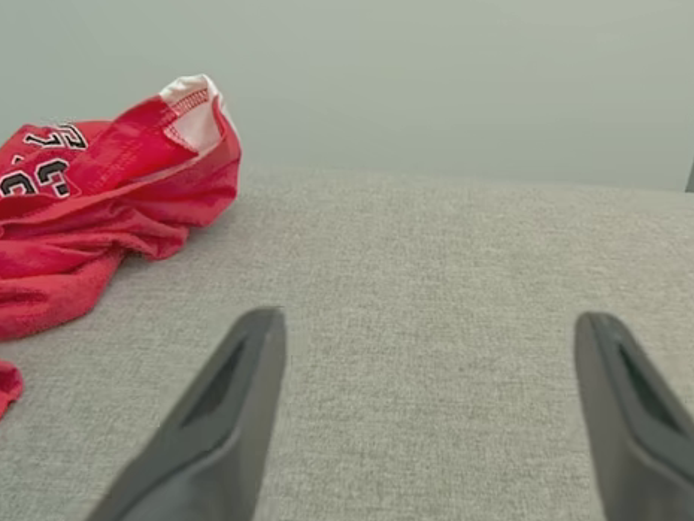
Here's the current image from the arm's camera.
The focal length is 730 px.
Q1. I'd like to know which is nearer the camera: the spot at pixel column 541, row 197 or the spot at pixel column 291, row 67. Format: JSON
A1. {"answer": "spot at pixel column 541, row 197"}

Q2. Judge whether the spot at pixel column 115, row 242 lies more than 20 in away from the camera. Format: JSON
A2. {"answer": false}

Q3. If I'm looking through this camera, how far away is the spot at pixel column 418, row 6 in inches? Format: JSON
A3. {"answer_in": 27.4}

